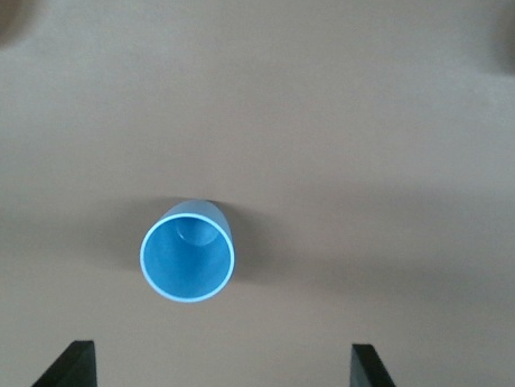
Euclidean distance to the cup at (187, 256) from fingertips	29.0 cm
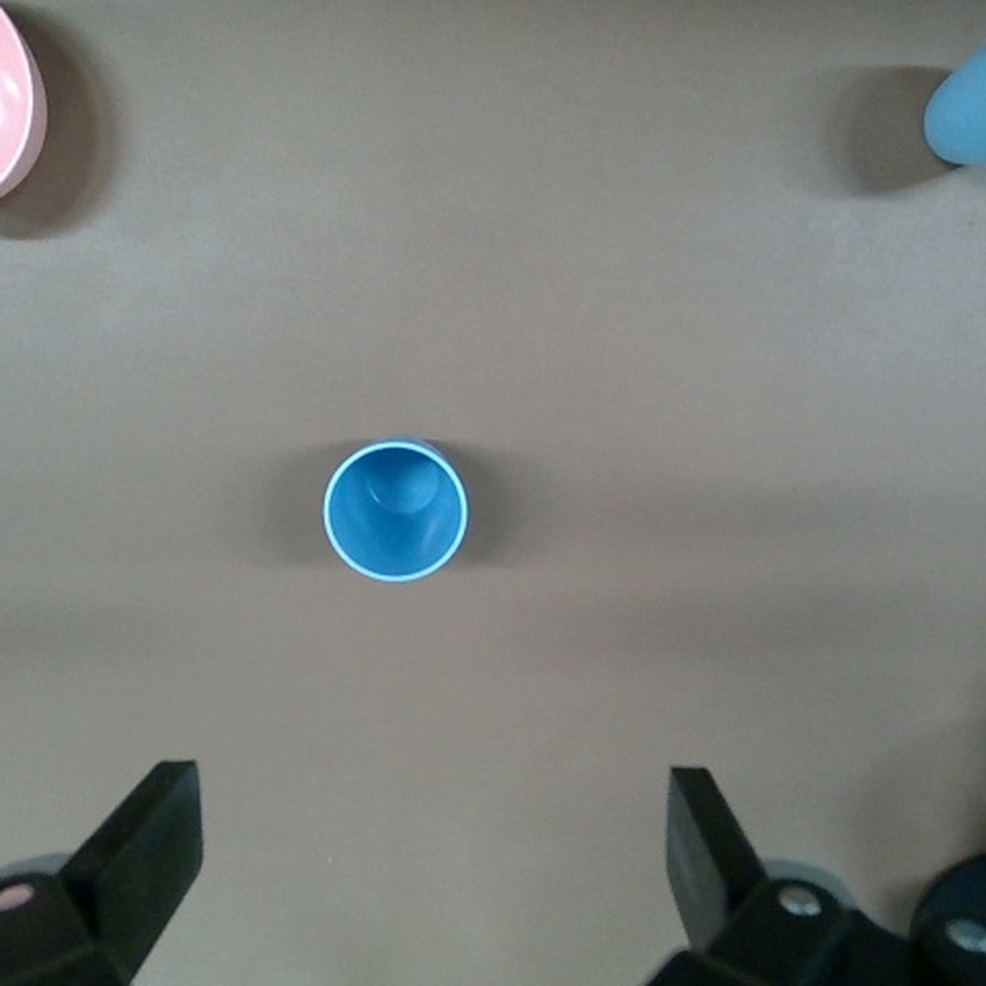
Euclidean distance to the cup at (395, 498) from fingertips	38.3 cm
